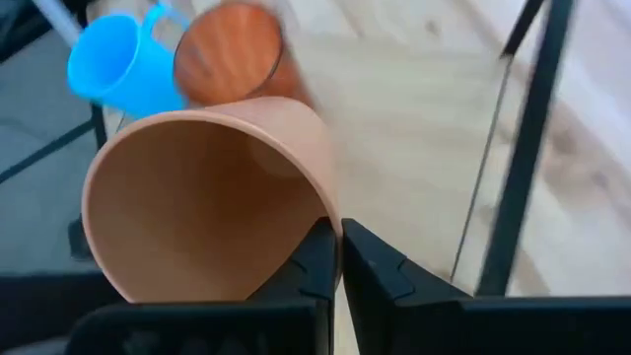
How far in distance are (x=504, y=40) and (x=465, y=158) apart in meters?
0.154

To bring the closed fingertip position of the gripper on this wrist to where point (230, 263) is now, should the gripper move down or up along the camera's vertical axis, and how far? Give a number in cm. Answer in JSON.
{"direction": "down", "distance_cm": 2.0}

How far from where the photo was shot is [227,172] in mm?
167

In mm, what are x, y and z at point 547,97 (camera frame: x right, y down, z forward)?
(100, -34, 136)

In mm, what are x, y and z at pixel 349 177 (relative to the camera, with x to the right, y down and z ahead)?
(33, 2, 296)

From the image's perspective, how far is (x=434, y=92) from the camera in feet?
0.956

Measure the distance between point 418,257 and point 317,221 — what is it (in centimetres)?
18.8

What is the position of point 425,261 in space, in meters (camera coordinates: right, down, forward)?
(0.090, 0.069, 0.258)

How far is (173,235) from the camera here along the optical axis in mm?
131

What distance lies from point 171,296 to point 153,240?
0.023m

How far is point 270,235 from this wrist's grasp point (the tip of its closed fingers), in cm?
5.7

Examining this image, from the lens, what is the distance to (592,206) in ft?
0.891

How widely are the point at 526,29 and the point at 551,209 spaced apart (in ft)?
0.504

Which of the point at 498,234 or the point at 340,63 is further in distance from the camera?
the point at 340,63

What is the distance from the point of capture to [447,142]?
0.907 ft

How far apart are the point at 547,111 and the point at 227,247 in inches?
5.97

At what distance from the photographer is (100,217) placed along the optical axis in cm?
10.2

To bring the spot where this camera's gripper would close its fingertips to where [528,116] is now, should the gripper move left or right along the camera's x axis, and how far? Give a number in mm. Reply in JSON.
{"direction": "right", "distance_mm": 82}

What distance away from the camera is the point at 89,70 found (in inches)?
12.51

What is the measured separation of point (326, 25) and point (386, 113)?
0.167 metres

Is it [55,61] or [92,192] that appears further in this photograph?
[55,61]

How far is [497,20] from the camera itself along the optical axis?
13.18 inches

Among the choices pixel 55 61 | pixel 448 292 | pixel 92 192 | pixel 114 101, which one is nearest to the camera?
pixel 448 292

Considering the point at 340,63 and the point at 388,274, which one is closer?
the point at 388,274

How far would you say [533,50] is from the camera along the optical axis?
0.317 metres

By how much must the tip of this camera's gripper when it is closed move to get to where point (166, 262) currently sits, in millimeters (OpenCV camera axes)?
(-67, 15, 13)

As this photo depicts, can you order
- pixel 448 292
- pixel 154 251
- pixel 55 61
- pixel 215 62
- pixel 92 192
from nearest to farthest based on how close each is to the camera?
pixel 448 292, pixel 92 192, pixel 154 251, pixel 215 62, pixel 55 61
